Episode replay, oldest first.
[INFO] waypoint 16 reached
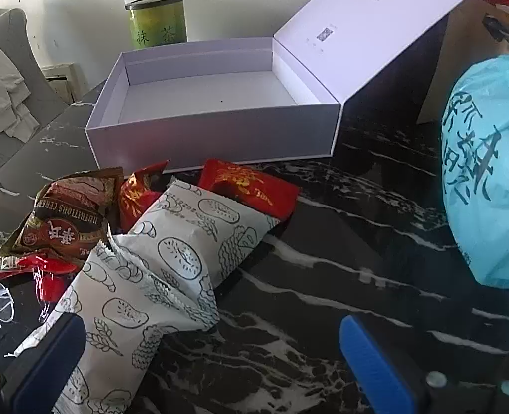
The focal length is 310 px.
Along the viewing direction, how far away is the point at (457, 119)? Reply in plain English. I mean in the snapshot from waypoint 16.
The point at (457, 119) sits about 192 millimetres away.
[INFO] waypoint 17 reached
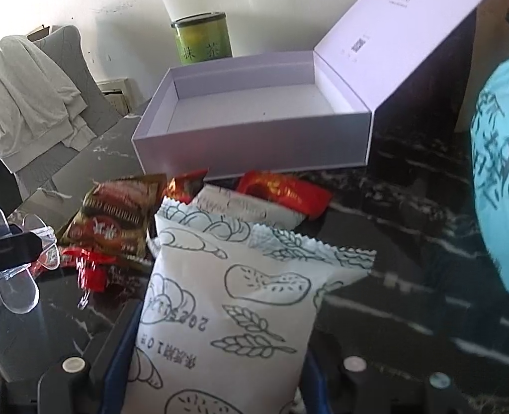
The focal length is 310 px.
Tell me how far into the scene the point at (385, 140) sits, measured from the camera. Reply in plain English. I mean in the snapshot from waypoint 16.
I'd estimate 325 millimetres.
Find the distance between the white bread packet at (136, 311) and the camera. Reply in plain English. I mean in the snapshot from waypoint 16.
Maybe 143 millimetres.
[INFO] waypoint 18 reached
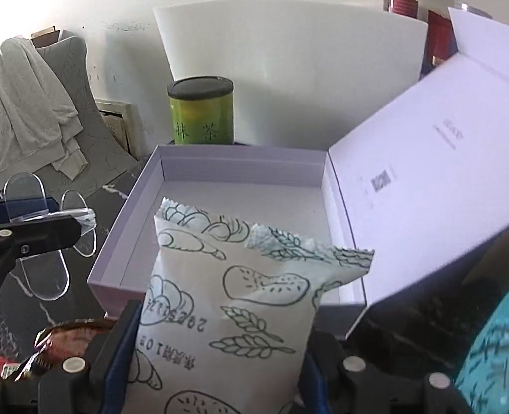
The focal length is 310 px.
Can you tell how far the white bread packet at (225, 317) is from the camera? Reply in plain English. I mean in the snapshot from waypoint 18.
That's 85 millimetres.
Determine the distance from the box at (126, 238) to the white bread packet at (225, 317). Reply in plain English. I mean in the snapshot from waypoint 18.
The distance is about 241 millimetres.
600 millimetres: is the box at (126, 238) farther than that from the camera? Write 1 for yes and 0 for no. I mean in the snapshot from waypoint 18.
0
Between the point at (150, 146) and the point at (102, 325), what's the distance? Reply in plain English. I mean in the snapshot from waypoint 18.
Around 838 millimetres.
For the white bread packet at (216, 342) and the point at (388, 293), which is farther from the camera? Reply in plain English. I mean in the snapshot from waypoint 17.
The point at (388, 293).
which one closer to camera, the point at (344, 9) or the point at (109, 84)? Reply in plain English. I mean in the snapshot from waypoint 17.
the point at (344, 9)
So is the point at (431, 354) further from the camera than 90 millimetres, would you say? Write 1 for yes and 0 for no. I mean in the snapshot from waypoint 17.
1
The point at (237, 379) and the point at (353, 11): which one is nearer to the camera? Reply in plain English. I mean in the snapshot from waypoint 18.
The point at (237, 379) sits closer.
